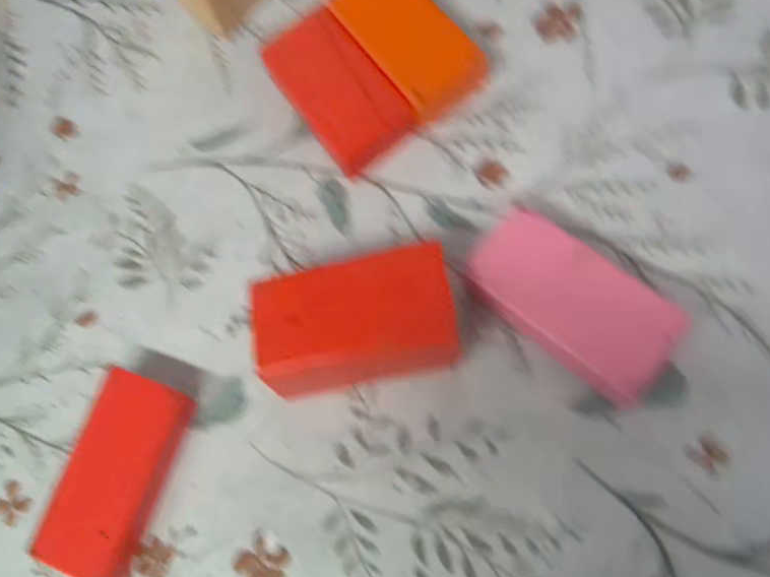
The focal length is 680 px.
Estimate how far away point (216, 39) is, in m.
0.280
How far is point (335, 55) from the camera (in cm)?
24.5
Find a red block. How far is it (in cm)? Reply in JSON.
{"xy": [124, 451], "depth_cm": 21.5}
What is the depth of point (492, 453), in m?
0.205
